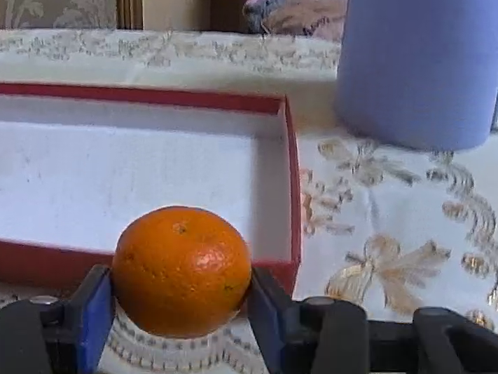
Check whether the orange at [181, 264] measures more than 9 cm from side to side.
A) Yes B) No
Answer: B
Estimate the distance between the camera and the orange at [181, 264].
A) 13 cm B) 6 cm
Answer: A
